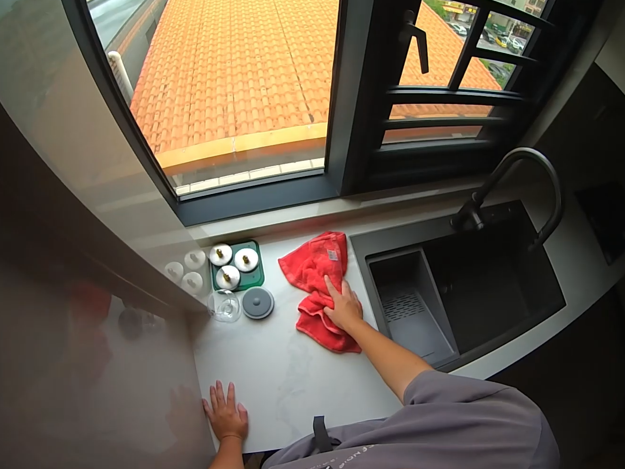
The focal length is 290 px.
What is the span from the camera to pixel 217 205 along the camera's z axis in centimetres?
84.2

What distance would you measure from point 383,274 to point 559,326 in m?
1.661

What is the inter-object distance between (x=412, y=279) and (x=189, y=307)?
0.757m

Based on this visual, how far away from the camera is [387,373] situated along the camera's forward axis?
1.606ft

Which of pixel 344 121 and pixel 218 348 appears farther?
pixel 218 348

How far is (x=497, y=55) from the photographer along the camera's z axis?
0.503 metres

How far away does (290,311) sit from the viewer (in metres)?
0.759

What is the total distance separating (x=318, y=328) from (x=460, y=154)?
2.306 feet

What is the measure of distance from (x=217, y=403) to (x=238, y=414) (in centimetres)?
6.7

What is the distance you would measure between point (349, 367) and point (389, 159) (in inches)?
22.77

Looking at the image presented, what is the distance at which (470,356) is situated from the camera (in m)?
0.711

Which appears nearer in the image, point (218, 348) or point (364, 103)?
point (364, 103)

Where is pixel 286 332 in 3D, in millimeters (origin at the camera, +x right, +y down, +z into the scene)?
(-71, 260, 739)

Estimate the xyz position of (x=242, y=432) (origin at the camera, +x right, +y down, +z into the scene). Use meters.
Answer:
(-0.183, 0.498, 0.591)

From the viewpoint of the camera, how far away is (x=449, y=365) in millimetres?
719

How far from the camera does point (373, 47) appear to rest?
42.1 centimetres

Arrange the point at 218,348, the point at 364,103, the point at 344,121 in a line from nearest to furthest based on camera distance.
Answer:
the point at 364,103, the point at 344,121, the point at 218,348

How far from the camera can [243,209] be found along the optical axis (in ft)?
2.783

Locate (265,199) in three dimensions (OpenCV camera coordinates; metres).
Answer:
(-0.140, -0.104, 0.855)

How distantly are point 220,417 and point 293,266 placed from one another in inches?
18.41

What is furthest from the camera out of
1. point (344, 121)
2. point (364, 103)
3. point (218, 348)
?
point (218, 348)

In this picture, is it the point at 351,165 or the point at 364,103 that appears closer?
the point at 364,103

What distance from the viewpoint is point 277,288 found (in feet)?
2.596
